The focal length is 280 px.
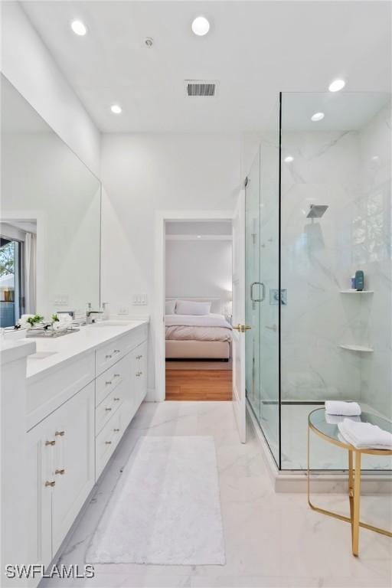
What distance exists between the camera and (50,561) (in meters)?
1.04

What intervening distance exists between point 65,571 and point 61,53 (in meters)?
3.04

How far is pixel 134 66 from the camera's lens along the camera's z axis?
2133 millimetres

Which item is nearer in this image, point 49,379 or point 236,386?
point 49,379

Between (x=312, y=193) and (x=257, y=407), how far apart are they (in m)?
2.05

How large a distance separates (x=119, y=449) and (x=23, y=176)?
1.96 meters

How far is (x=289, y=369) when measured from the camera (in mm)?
2553

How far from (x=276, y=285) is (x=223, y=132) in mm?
1968

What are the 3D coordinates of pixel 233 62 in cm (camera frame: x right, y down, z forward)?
(28, -172, 208)

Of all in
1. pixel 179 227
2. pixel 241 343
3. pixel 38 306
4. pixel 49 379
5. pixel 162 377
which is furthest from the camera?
pixel 179 227

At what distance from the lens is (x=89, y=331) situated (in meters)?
2.16

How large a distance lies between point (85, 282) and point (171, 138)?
179 centimetres

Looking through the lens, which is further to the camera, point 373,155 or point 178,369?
point 178,369

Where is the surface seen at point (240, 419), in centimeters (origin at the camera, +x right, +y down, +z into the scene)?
(35, 100, 225)

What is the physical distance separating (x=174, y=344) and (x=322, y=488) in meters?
3.16

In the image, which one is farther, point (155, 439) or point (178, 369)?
point (178, 369)

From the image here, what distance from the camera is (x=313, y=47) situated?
1.95 meters

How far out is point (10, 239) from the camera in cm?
162

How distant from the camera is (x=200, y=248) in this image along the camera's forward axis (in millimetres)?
6910

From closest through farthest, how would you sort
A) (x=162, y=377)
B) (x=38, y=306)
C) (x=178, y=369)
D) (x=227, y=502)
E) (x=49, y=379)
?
1. (x=49, y=379)
2. (x=227, y=502)
3. (x=38, y=306)
4. (x=162, y=377)
5. (x=178, y=369)

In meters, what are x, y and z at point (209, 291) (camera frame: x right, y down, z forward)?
(0.33, -0.07, 6.89)

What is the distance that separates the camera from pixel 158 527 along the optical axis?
4.51ft

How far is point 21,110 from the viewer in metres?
1.69
